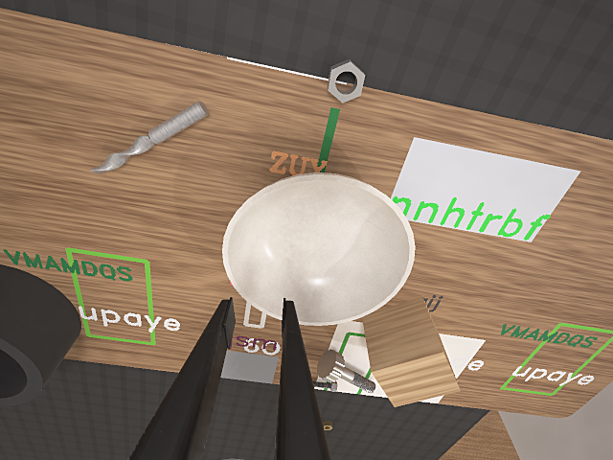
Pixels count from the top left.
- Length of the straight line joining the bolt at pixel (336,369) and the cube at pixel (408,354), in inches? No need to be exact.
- approx. 3 inches
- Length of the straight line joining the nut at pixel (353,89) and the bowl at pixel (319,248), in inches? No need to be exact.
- approx. 4 inches
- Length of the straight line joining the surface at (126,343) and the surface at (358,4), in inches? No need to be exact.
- approx. 11 inches
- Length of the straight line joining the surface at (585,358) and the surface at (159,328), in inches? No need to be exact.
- approx. 14 inches
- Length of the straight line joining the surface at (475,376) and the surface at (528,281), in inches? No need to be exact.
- approx. 4 inches
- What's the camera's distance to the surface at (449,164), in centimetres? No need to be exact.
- approx. 20 centimetres
